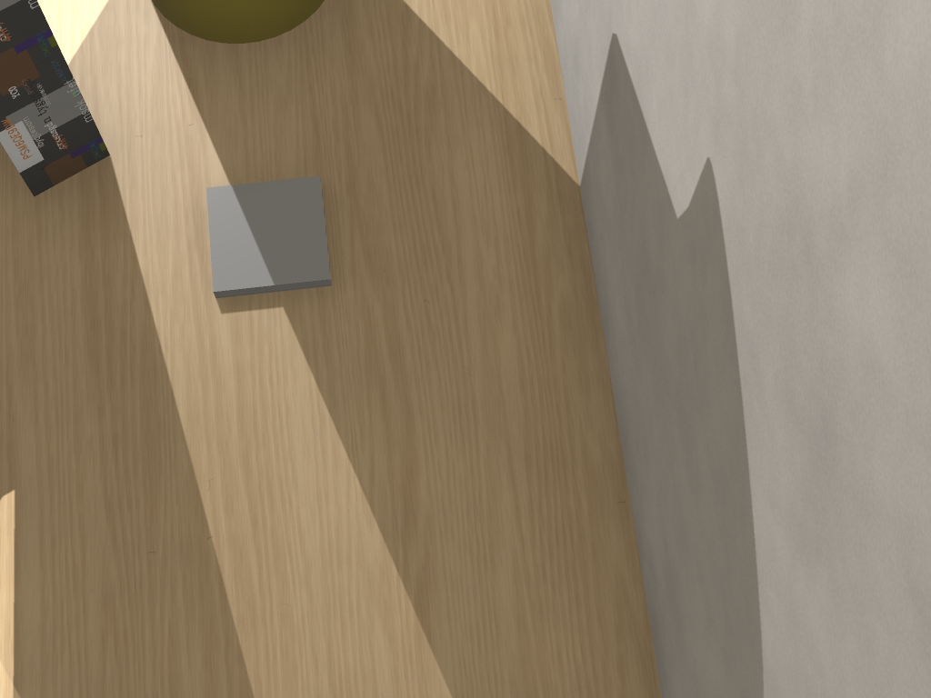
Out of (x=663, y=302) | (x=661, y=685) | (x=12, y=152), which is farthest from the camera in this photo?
(x=12, y=152)

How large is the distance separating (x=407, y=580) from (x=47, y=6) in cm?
30.2

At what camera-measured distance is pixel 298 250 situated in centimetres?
54.3

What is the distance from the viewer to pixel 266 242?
1.785ft

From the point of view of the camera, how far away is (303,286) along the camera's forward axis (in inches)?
21.36

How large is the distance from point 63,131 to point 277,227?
92 millimetres

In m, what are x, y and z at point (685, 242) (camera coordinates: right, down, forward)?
(0.063, -0.030, 0.380)

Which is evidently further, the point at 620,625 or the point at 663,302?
the point at 620,625

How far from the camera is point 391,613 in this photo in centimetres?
49.9

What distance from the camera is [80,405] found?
525 millimetres

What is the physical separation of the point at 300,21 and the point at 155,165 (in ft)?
0.302

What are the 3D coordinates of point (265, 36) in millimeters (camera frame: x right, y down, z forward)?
(-88, -137, 584)

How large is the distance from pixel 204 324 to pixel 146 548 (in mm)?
93

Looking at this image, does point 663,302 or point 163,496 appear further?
point 163,496

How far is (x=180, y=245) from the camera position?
0.550 m

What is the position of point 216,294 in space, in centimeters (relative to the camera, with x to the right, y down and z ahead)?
(-10.0, -2.2, 53.8)

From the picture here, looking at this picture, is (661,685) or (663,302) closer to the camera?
(663,302)

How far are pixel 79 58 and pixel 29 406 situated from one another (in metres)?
0.160

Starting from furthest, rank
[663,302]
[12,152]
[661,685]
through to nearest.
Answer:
[12,152]
[661,685]
[663,302]

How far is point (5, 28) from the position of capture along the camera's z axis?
0.464 metres

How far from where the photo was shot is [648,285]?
43.8 centimetres

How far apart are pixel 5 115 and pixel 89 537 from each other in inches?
6.40

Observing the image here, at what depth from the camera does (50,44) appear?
48.4 cm
